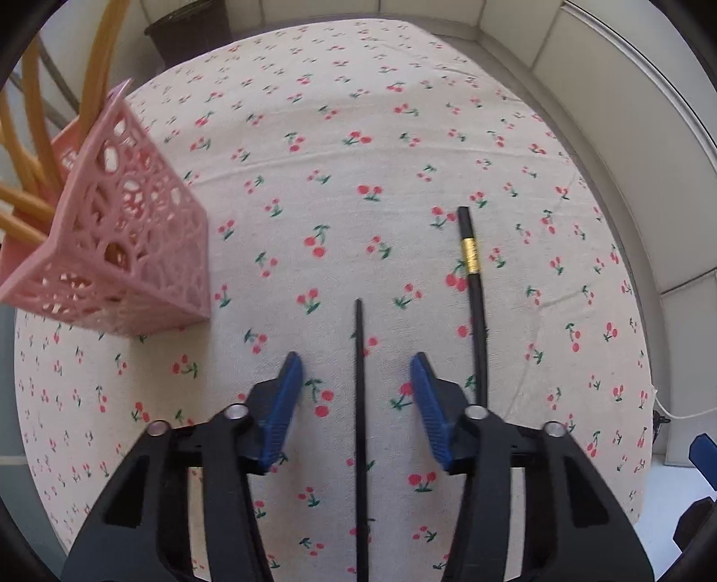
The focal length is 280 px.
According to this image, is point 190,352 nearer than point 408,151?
Yes

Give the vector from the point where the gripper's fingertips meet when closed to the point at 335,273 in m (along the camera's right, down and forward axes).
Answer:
(-0.011, -0.044, 0.005)

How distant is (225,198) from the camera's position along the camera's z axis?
0.483ft

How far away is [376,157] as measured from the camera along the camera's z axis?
156mm

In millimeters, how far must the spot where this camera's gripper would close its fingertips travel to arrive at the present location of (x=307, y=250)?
62

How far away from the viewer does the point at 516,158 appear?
6.44 inches

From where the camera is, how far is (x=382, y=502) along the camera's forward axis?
0.341 ft

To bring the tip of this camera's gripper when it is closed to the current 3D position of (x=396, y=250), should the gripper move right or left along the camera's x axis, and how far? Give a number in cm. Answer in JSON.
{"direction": "right", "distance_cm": 2.0}

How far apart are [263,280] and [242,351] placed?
3.7 cm

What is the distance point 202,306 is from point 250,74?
0.715ft

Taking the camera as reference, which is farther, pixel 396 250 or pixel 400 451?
pixel 396 250

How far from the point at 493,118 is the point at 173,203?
235 mm

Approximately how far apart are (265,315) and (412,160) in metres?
0.12

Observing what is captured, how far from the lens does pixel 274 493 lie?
10.4cm

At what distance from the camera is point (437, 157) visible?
0.519 feet

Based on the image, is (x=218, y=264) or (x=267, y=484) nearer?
(x=267, y=484)

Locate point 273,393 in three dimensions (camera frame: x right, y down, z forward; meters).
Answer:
(-0.029, 0.035, 0.088)

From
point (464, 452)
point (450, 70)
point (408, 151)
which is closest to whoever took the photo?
point (464, 452)

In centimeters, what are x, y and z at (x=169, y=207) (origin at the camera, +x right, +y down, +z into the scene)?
(-8.5, -3.8, 9.8)

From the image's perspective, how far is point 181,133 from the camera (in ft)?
0.52

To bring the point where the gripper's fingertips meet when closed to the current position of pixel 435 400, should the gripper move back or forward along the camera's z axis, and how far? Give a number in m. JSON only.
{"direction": "back", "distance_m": 0.045}

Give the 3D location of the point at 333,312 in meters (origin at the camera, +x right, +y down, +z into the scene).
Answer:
(-0.012, 0.010, 0.130)

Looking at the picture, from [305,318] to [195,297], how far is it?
0.183 ft

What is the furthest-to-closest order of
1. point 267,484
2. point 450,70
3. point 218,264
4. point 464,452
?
1. point 450,70
2. point 218,264
3. point 267,484
4. point 464,452

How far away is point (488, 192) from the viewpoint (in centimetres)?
15.2

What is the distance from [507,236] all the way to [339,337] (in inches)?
4.39

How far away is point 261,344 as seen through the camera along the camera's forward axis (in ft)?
0.41
